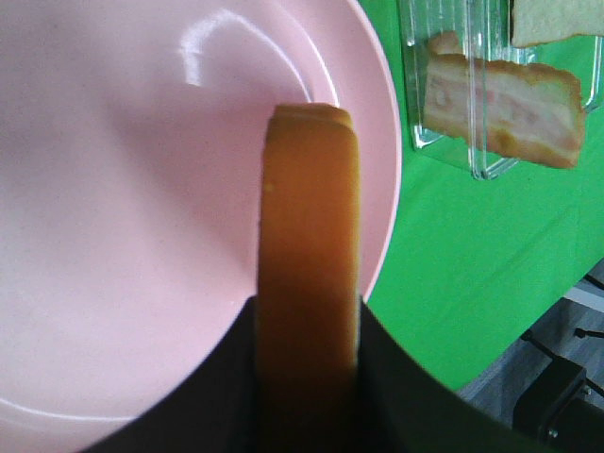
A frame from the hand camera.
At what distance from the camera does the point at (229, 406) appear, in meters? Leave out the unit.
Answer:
0.071
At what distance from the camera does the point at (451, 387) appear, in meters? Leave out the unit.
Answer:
0.389
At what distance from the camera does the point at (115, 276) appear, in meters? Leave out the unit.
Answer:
0.176
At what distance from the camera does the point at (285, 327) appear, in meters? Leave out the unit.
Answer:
0.079
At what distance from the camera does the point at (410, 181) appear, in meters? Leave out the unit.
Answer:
0.284
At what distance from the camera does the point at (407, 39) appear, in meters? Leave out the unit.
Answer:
0.248
